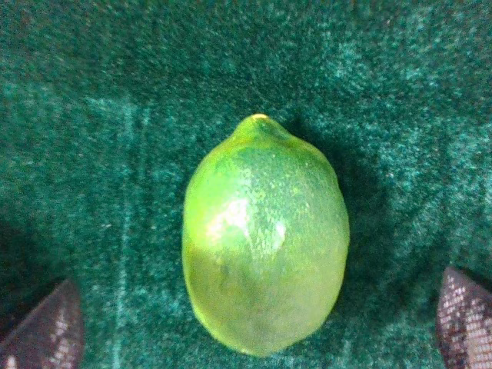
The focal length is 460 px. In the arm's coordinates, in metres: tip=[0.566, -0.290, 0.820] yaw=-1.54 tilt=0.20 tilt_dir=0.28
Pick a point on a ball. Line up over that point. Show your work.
Ball: at (265, 237)
Going straight down, the gripper lands at: (263, 266)
Gap right in the picture ~ 0.000 m
Gap up in the picture ~ 0.009 m
Picture right, in the arm's axes = (cos(yaw), sin(yaw)) = (cos(-1.54), sin(-1.54)) = (0.031, -1.000)
Picture up, in the arm's axes = (-sin(yaw), cos(yaw)) = (1.000, 0.031)
Move = gap right * picture right + gap up * picture up = 0.000 * (0.031, -1.000) + 0.009 * (1.000, 0.031) = (0.009, 0.000) m
New position = tip + move = (0.566, -0.290) + (0.009, 0.000) = (0.575, -0.290) m
Length of the move = sqrt(0.009**2 + 0.000**2) = 0.009 m
Lined up before moving (within 0.02 m)? 0.009 < 0.02, so yes
